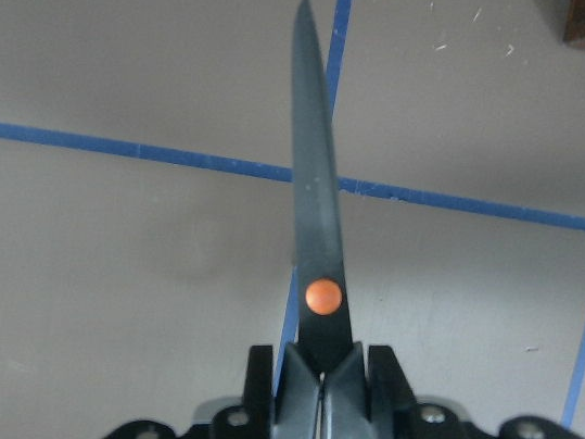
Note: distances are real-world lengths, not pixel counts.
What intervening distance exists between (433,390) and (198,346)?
179 millimetres

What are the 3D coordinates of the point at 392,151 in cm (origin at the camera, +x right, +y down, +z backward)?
(7.0, -4.8, -35.7)

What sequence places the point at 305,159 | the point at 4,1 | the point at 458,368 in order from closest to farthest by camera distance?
the point at 305,159, the point at 4,1, the point at 458,368

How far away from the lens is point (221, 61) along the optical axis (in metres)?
0.34

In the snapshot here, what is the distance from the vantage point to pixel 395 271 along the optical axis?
0.36 m

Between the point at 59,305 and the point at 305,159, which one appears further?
the point at 59,305

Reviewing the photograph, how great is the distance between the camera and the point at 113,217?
335 mm

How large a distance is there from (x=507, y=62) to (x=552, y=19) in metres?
0.04

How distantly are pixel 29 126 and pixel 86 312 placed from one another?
128 millimetres

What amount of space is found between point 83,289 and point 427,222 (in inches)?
9.67

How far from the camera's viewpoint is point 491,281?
0.38 meters

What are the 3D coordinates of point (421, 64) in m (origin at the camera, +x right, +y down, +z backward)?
(0.090, -0.108, -0.355)

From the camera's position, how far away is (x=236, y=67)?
339 millimetres

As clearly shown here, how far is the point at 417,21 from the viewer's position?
35.2 cm

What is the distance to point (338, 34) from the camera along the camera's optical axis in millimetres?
345

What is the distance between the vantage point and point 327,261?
146 mm

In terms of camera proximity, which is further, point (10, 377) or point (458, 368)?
point (458, 368)

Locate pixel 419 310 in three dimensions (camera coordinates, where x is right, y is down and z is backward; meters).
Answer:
(0.093, 0.067, -0.370)

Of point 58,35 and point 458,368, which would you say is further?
point 458,368

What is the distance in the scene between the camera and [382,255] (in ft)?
1.19

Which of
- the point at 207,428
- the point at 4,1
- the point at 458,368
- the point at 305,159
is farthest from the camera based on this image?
the point at 458,368

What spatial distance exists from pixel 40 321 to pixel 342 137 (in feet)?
0.80

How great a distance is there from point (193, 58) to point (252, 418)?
27.5 cm
